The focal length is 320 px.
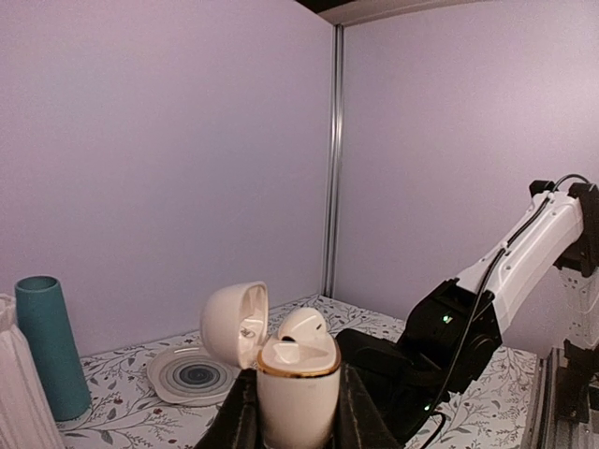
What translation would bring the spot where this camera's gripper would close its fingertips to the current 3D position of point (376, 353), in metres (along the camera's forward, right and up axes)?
(0.128, 0.060, -0.049)

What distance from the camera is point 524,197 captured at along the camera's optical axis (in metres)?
0.639

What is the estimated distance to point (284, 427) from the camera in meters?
0.064

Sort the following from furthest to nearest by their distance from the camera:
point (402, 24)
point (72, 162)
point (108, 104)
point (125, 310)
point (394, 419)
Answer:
point (402, 24) → point (125, 310) → point (108, 104) → point (72, 162) → point (394, 419)

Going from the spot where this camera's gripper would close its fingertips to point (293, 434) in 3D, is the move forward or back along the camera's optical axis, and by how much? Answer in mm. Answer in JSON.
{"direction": "back", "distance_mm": 30}

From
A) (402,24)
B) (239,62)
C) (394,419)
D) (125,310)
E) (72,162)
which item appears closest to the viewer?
(394,419)

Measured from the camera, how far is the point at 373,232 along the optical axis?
0.955 metres

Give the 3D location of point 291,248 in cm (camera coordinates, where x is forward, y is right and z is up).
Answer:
(94.5, -1.5, -8.6)

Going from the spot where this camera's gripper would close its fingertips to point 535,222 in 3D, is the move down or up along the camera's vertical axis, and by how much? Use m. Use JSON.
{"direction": "up", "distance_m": 0.049}

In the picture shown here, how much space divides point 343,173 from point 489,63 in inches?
22.37

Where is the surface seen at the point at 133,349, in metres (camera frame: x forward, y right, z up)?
(0.588, -0.352, -0.280)

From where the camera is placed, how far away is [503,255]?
26.8 centimetres

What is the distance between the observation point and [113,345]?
56.9 cm

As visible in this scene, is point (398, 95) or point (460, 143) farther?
point (398, 95)

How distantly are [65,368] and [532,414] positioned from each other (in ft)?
2.452

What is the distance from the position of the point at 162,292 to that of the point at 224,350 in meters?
0.658

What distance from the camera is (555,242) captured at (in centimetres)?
25.6

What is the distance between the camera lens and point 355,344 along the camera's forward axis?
229mm

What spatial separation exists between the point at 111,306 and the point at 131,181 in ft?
0.857

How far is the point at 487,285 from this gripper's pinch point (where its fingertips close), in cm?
23.0

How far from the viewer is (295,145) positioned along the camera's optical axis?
908 mm

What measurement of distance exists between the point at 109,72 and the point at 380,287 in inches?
35.80

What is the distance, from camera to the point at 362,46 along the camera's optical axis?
92.8cm

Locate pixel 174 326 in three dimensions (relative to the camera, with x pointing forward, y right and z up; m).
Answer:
(0.680, -0.284, -0.251)

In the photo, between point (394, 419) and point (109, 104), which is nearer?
point (394, 419)

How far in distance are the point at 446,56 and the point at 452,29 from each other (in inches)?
3.47
